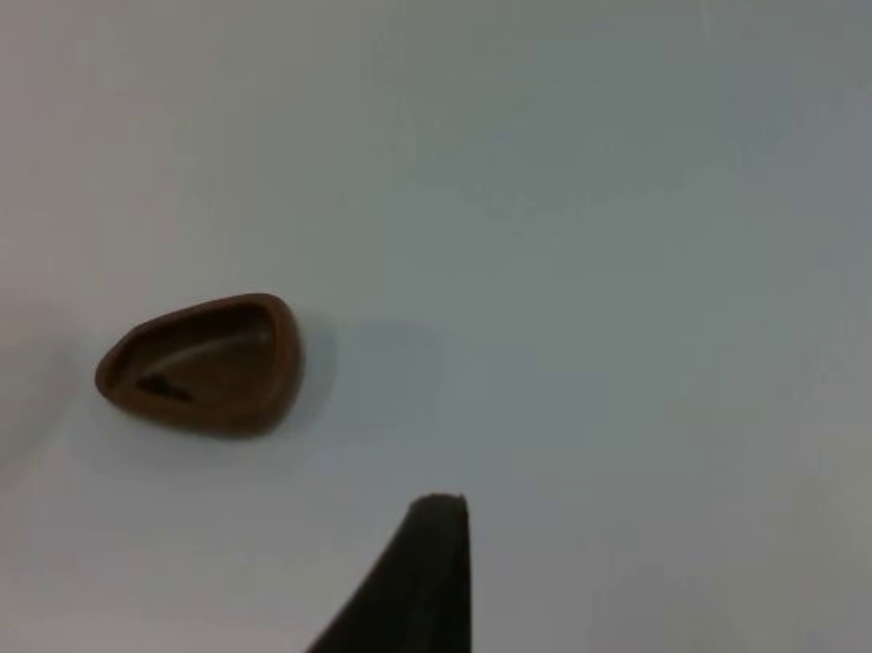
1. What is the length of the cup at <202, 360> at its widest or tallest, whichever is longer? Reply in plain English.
Roughly 97 millimeters.
